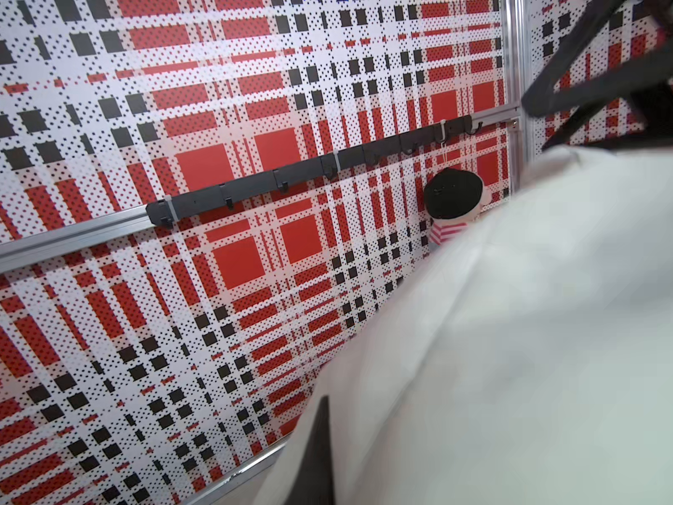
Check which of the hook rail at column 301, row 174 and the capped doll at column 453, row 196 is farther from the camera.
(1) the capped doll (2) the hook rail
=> (1)
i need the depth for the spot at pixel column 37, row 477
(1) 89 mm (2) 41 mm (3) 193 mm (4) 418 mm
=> (4)
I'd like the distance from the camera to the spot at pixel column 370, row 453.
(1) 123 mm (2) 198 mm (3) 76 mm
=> (3)
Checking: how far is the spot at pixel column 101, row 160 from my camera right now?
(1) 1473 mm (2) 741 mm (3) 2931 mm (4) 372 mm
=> (4)
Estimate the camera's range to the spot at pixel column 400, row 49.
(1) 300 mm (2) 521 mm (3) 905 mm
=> (2)
